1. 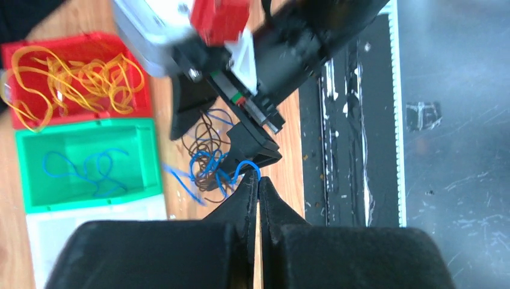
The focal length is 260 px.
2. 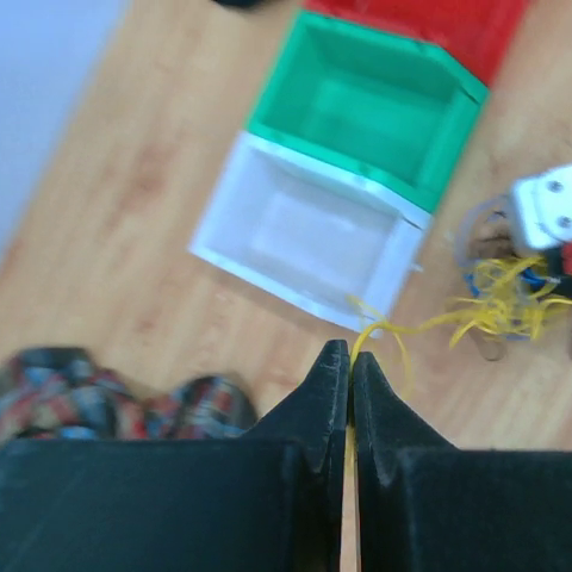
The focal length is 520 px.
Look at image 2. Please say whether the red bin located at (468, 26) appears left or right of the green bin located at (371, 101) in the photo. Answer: right
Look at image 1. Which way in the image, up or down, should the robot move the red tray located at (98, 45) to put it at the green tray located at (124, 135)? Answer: down
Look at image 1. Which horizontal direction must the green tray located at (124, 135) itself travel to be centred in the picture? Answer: right
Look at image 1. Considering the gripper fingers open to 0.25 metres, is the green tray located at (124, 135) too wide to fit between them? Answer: No
